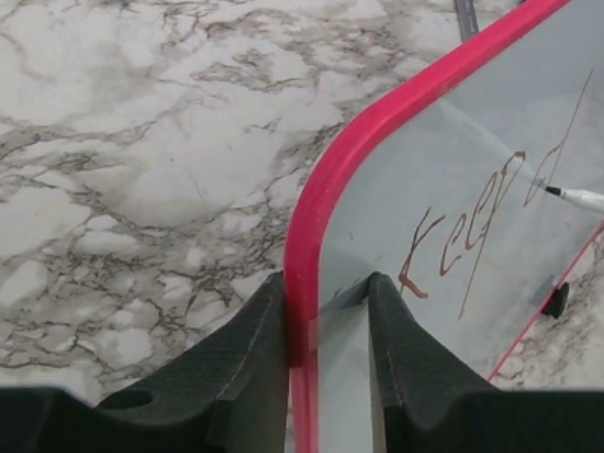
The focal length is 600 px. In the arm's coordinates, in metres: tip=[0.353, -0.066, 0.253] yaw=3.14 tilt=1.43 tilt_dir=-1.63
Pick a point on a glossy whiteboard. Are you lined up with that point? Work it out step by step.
Glossy whiteboard: pixel (424, 194)
Going straight down, the gripper lands at: (330, 288)
Error right in the image ≈ 0.017 m
Error up in the image ≈ 0.021 m
Image right, in the arm's axes = (cos(yaw), sin(yaw)) = (cos(3.14), sin(3.14)) = (-1.000, 0.002)
Image up, in the arm's axes = (-sin(yaw), cos(yaw)) = (-0.002, -1.000)
Move = error right · image right + error up · image up = 0.017 · (-1.000, 0.002) + 0.021 · (-0.002, -1.000) = (-0.017, -0.021) m
New position = tip + move = (0.353, -0.066) + (-0.017, -0.021) = (0.336, -0.087) m
Length of the move = √((-0.017)² + (-0.021)²) = 0.027 m
Lined up (within 0.02 m)? 0.027 ≥ 0.02, so no
